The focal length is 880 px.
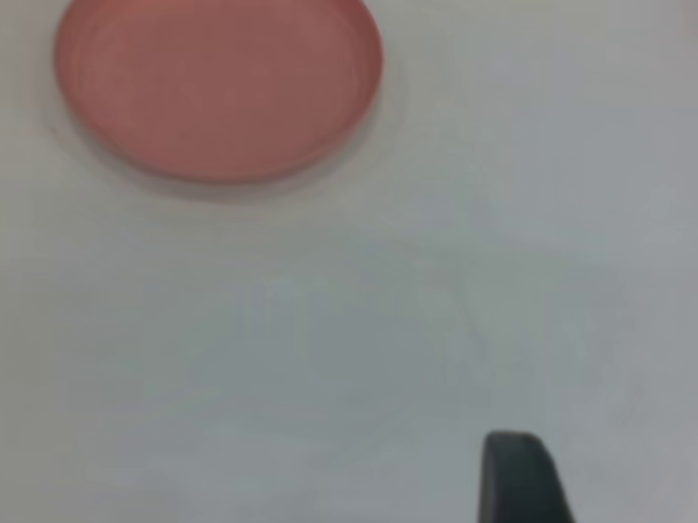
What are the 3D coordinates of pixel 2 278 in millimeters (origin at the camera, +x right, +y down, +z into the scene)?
(-191, 10, 481)

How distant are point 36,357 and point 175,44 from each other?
0.772 feet

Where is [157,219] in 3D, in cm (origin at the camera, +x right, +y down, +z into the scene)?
(-11.2, -2.5, 51.3)

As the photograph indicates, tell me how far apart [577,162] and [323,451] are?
10.01 inches

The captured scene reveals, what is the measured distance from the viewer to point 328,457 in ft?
1.46

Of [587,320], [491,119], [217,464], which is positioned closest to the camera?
[217,464]

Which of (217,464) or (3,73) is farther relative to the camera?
(3,73)

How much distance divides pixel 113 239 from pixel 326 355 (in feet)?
0.46

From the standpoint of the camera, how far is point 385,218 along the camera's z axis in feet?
1.74

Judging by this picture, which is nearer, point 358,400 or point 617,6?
point 358,400

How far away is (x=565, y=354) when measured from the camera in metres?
0.49

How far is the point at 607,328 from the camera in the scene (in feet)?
1.66

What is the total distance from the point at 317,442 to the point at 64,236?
188mm

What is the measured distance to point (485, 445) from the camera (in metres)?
0.45

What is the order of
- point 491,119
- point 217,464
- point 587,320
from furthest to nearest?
point 491,119, point 587,320, point 217,464

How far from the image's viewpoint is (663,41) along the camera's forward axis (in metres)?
0.64

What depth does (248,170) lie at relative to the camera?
532mm

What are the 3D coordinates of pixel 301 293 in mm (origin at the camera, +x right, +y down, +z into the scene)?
(-27, 18, 496)

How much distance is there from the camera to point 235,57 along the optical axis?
0.58 metres

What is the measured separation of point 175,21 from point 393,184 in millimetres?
190

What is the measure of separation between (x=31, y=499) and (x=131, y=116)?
0.24 m

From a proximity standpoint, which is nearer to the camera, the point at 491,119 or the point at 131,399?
the point at 131,399

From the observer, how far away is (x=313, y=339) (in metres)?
0.48
